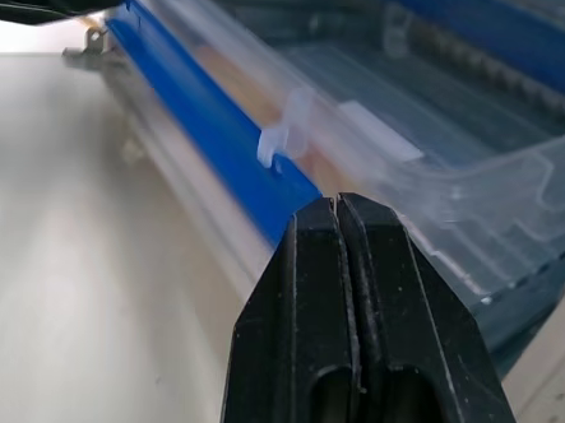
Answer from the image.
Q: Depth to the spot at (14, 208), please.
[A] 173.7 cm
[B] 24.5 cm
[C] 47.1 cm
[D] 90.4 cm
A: [B] 24.5 cm
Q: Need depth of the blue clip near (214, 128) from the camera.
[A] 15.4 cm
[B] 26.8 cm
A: [A] 15.4 cm
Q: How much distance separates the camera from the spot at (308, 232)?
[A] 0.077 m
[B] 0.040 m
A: [A] 0.077 m
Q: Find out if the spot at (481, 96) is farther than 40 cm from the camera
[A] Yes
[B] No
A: [B] No
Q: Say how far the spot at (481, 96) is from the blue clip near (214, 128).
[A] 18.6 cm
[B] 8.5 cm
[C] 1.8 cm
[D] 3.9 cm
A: [A] 18.6 cm
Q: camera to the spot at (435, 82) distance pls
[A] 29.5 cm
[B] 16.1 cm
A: [A] 29.5 cm
